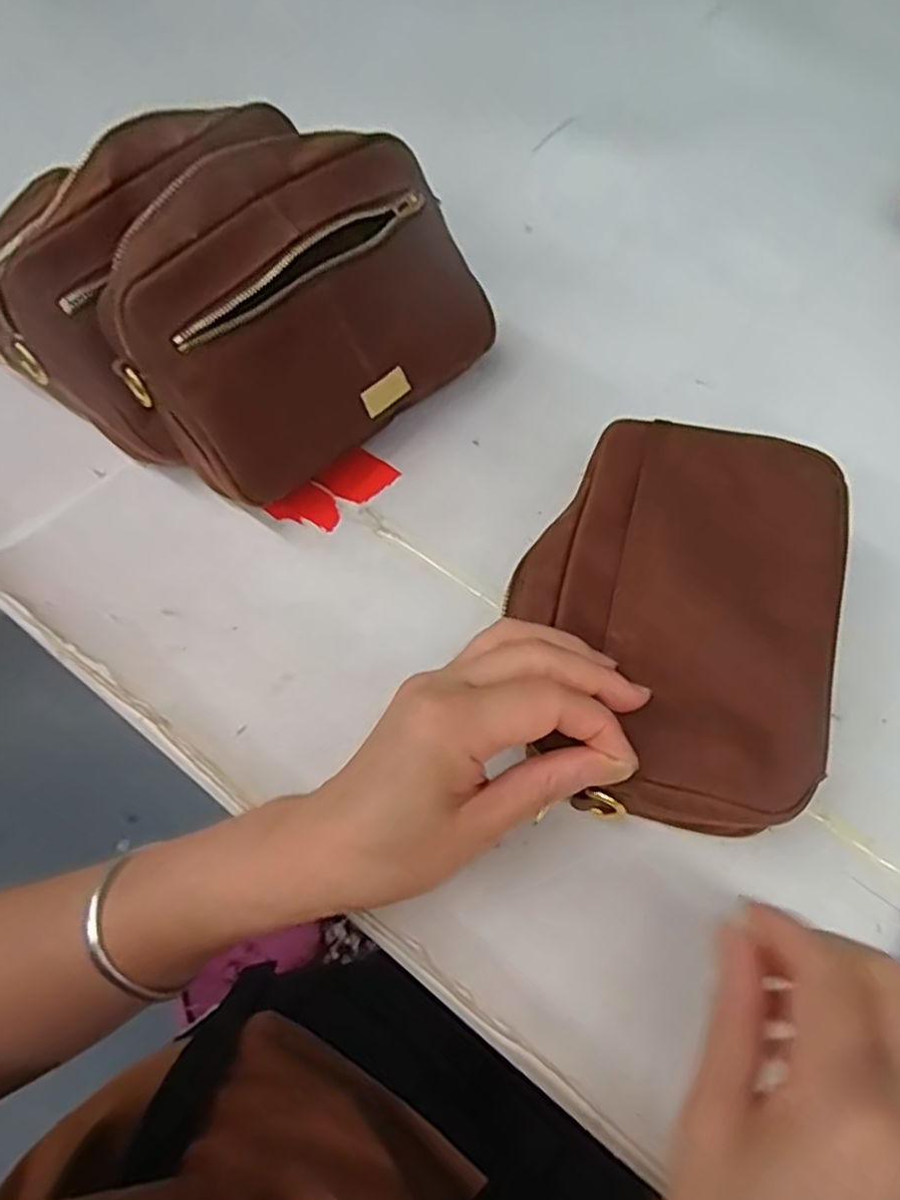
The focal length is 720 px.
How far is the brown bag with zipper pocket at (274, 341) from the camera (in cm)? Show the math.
Opposite edges: (127, 393), (427, 181)
Physical span ≈ 18.8 cm
Apparent span = sqrt((427 - 127)^2 + (393 - 181)^2) = 367 px
Distance from the camera = focal length * physical span / apparent span = 720 * 18.8 / 367 = 36.9 cm
